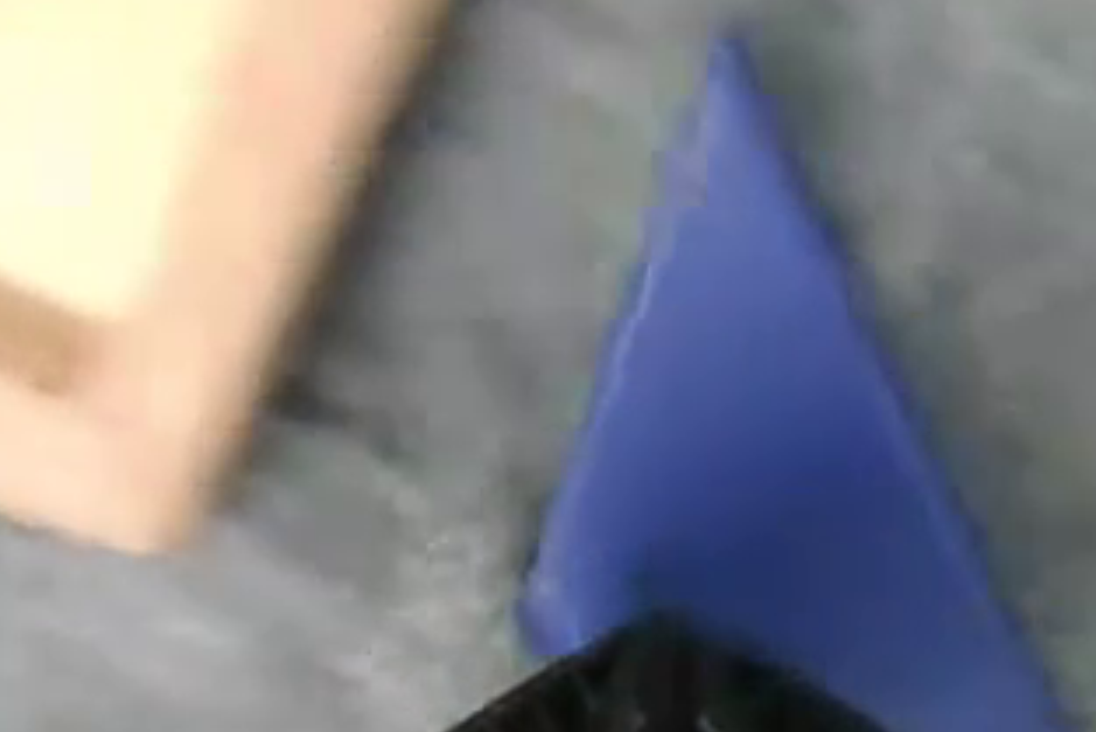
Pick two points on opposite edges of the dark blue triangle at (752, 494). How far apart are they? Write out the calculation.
Physical span ≈ 3.5 cm
Opposite edges: (519, 606), (920, 415)
Apparent span = √((920 - 519)² + (606 - 415)²) = 444 px
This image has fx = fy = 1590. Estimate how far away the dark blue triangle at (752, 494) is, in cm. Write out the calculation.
Depth = focal length · physical span / apparent span = 1590 · 3.5 / 444 = 12.5 cm
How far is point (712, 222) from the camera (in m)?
0.11
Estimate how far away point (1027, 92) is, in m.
0.11
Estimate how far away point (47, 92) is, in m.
0.11
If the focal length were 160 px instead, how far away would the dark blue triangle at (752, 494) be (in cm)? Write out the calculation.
Depth = focal length · physical span / apparent span = 160 · 3.5 / 444 = 1.3 cm
